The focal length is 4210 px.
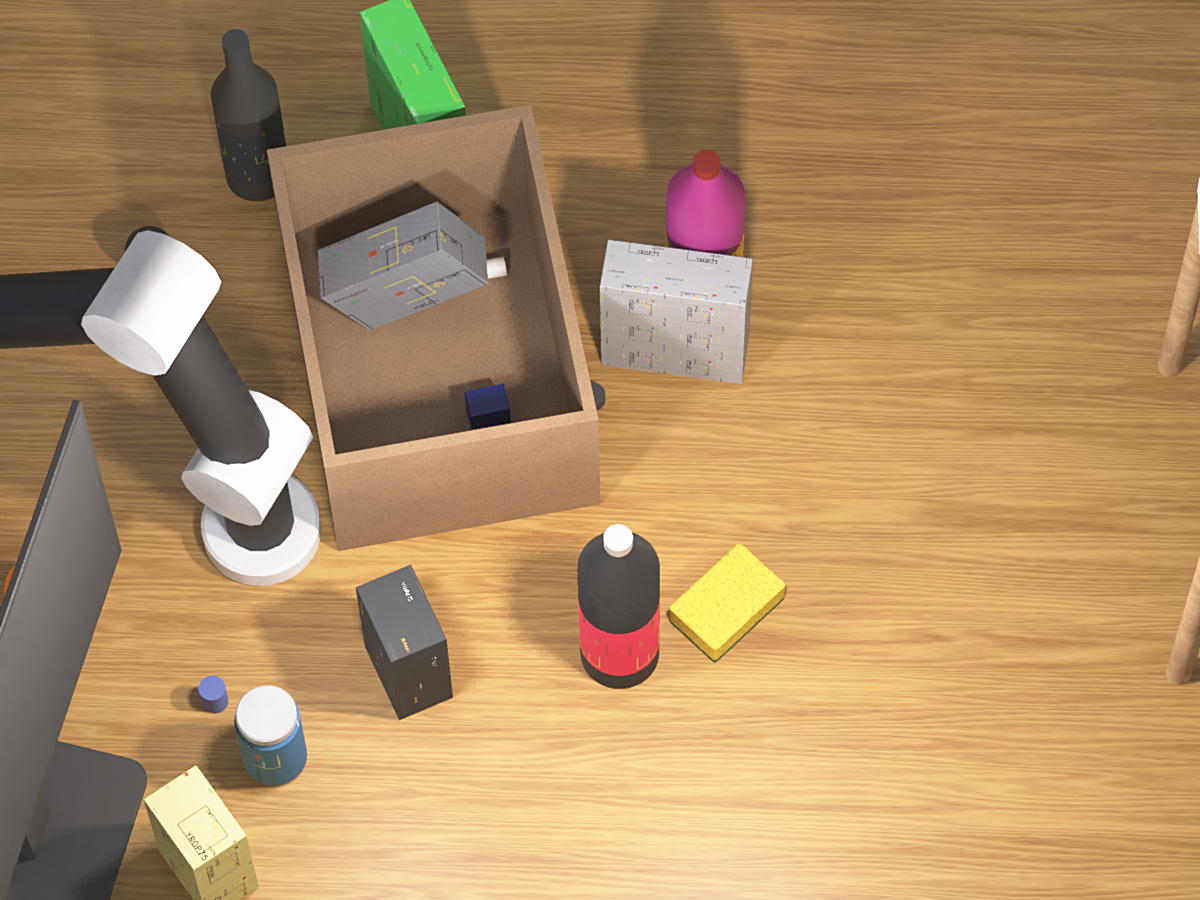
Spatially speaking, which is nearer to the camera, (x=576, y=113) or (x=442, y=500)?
(x=442, y=500)

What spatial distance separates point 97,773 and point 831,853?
2.645 feet

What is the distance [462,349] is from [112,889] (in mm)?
750

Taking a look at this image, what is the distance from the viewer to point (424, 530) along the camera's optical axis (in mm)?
4718

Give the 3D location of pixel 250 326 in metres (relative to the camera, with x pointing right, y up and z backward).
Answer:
(-0.403, 0.142, -4.847)

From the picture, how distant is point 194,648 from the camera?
4.676 meters

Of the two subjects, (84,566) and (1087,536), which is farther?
(1087,536)

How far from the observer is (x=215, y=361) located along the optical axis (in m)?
4.376

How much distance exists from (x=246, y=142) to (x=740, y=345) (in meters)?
0.611

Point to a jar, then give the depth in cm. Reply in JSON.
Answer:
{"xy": [270, 735], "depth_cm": 448.9}

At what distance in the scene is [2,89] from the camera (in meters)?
4.986

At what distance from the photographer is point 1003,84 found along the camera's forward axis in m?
4.975

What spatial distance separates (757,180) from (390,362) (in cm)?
48.6

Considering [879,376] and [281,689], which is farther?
[879,376]

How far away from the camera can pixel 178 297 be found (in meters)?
4.275

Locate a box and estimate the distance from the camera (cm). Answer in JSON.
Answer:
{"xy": [402, 266], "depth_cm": 471.6}

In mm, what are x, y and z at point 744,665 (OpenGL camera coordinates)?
(160, -239, -4660)

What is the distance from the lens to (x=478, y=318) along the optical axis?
484.6 cm

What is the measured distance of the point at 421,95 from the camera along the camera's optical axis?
473.6cm
